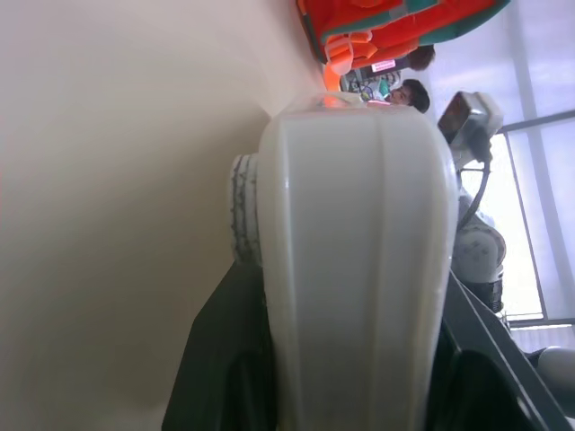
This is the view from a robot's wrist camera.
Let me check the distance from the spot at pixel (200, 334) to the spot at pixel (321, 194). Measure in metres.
0.032 m
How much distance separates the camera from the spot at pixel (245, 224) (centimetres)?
6.7 cm
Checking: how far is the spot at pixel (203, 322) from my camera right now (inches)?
2.5 in
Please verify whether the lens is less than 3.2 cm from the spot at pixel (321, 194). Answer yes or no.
no
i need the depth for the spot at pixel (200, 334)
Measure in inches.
2.4 in
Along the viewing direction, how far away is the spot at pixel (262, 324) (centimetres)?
6.2 cm
